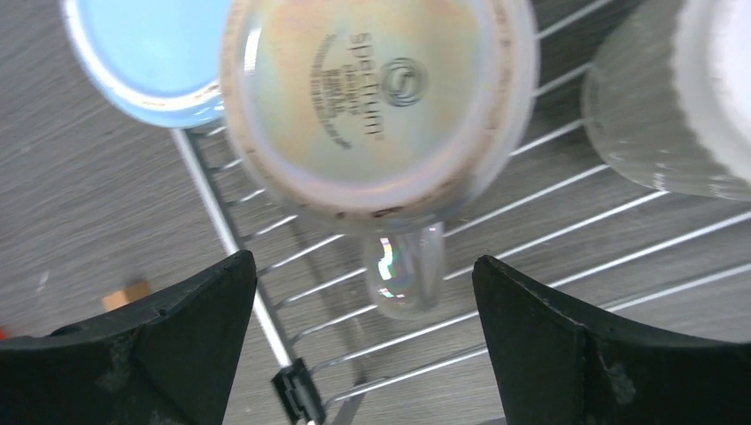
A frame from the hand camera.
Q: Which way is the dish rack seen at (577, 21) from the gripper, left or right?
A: Right
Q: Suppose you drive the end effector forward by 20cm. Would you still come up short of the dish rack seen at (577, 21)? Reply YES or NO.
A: NO
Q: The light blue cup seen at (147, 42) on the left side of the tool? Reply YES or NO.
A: YES
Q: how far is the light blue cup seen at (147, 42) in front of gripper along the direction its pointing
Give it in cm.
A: 6.7cm
